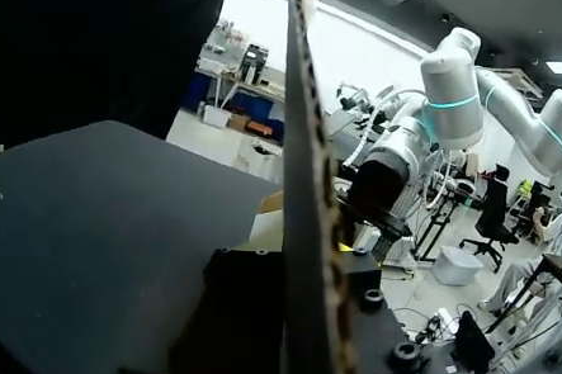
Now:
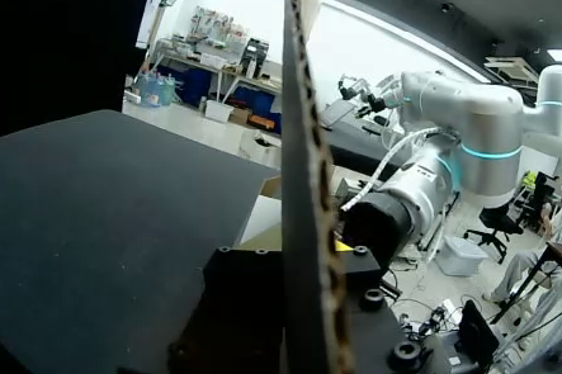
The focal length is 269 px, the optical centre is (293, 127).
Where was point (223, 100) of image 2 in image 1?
[222, 106]
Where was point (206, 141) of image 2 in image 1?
[205, 150]
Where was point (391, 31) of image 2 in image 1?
[390, 39]
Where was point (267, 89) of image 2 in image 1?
[265, 95]
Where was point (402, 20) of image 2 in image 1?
[402, 30]
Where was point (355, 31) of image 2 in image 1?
[355, 39]
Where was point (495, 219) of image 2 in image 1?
[491, 229]
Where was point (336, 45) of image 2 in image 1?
[336, 52]
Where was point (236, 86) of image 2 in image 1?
[235, 92]
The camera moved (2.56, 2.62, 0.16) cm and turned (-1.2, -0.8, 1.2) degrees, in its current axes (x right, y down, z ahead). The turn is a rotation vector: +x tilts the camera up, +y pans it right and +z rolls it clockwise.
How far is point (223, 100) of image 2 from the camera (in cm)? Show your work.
Same point in image 1: (222, 106)
Lens distortion: small
Without the rotation = (222, 106) rotated by (1.2, 0.8, -1.2) degrees = (225, 102)
Disparity in x = 225 - 223 = 2 px, too small to triangulate
Depth by eye ≈ 434.3 cm
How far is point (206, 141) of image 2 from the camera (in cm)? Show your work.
Same point in image 1: (205, 150)
Lens distortion: small
Without the rotation = (205, 150) rotated by (1.2, 0.8, -1.2) degrees = (210, 146)
Disparity in y = 146 - 141 = 5 px, too small to triangulate
Depth by eye ≈ 301.3 cm
